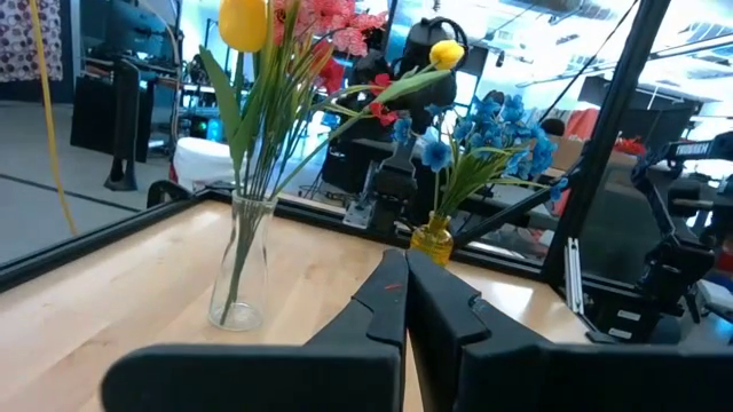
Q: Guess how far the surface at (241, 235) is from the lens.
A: about 37.0 centimeters
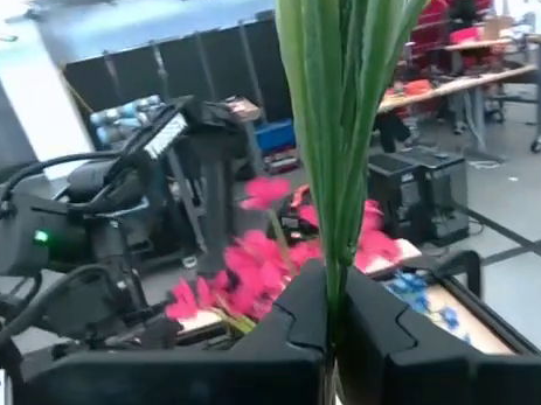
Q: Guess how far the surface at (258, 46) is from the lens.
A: about 435.8 centimeters
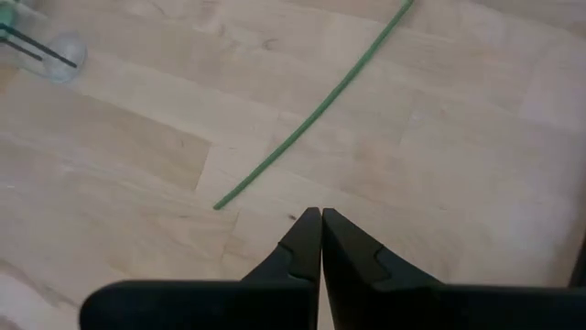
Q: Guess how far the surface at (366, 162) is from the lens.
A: about 22.9 centimeters
